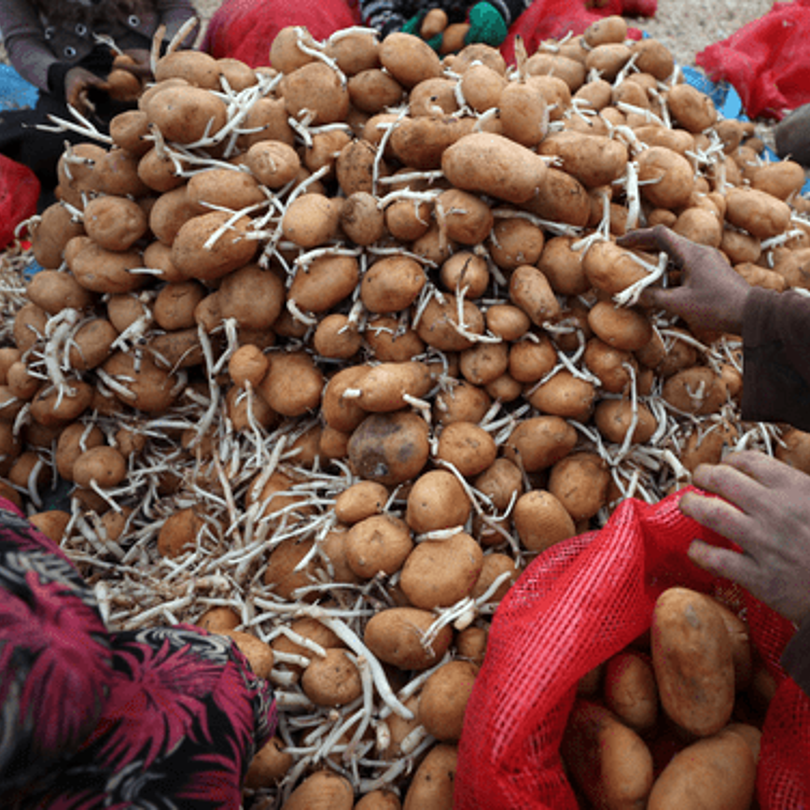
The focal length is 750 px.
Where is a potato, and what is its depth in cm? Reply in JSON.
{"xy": [692, 662], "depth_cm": 54.5}
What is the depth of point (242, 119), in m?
0.767
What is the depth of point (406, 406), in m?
0.725
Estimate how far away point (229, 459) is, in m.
0.793
